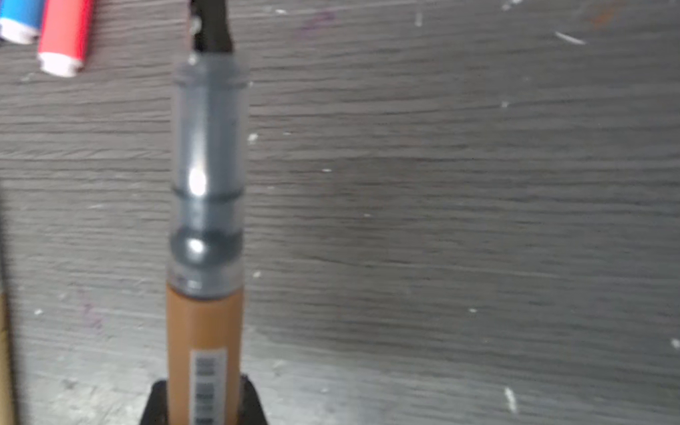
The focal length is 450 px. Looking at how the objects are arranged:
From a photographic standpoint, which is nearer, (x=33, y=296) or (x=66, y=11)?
(x=66, y=11)

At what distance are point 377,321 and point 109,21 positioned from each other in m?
0.135

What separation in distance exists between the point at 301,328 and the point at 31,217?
0.108 metres

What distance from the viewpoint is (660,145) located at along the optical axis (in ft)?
0.498

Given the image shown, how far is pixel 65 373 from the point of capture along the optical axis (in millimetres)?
154

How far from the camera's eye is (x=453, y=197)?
0.498 ft

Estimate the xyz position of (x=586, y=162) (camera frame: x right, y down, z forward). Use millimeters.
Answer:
(65, -15, 152)

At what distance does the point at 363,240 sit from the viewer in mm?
152

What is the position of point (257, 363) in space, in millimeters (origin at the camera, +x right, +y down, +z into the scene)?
(-28, 47, 155)

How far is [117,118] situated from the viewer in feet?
0.485

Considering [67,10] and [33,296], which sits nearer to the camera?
[67,10]

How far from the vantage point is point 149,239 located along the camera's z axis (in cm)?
15.1

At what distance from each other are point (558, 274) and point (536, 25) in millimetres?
67

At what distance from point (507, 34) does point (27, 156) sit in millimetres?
170

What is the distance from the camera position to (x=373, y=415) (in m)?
0.156

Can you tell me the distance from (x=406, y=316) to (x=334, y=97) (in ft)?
0.220

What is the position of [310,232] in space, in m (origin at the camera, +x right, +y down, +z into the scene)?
(-0.011, 0.006, 0.152)

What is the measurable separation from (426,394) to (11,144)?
166 mm

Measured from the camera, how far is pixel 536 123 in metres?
0.151

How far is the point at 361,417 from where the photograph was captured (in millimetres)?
156
